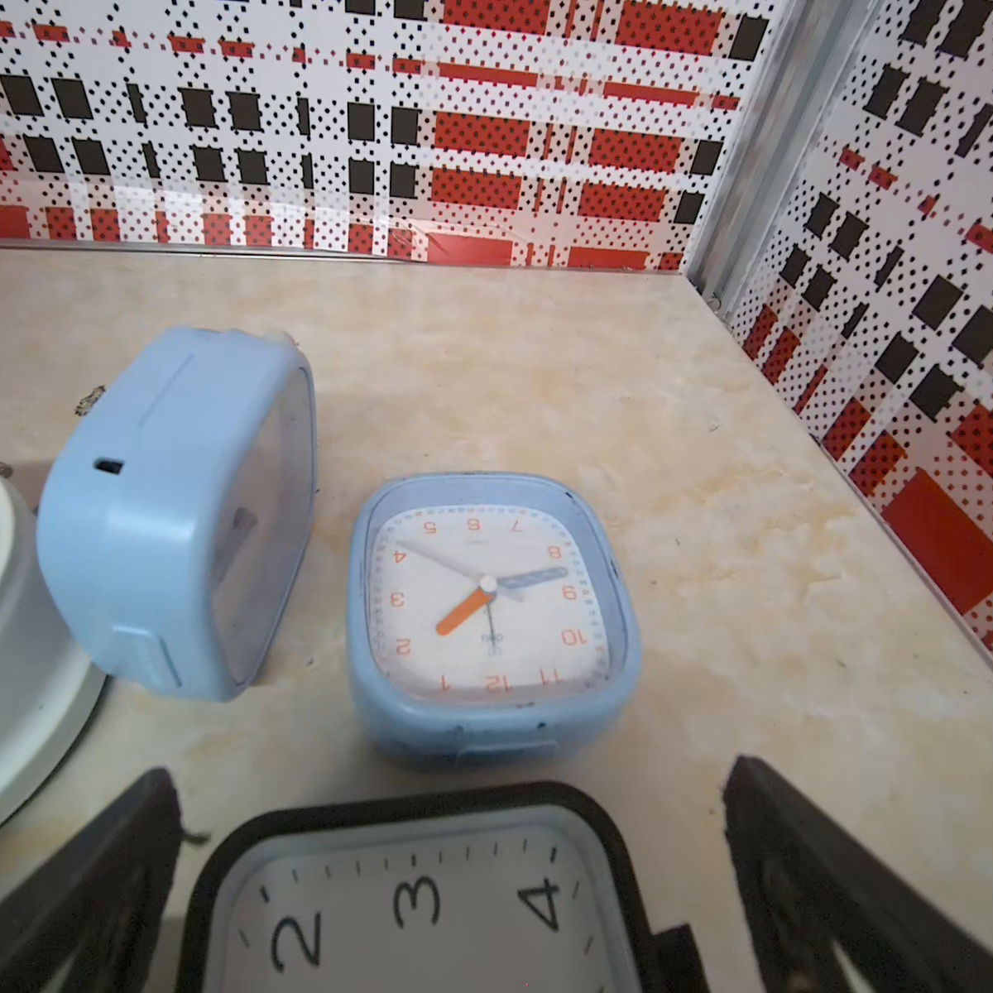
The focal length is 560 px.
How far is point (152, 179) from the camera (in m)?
0.407
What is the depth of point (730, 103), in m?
0.399
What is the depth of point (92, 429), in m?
0.131
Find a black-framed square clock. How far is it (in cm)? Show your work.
Location: (416, 901)
Edges: (196, 885), (637, 887)
Size in the image = sqrt((637 - 196)**2 + (887 - 885)**2) = 441 px
Actual size ~ 9.8 cm
Depth = focal length * actual size / size in the image = 560 * 9.8 / 441 = 12.4 cm
